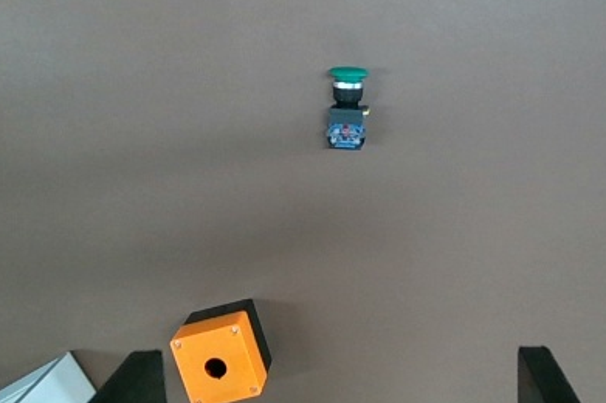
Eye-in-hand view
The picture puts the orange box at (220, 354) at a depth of 23.3 inches.
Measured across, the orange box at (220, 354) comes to 3.6 inches.
